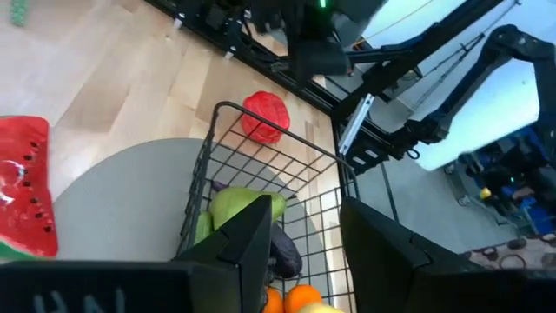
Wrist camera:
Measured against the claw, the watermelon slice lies left.
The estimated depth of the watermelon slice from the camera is 23.3 cm.
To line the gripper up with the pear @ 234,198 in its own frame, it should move 6.4 cm to the left and 9.7 cm down.
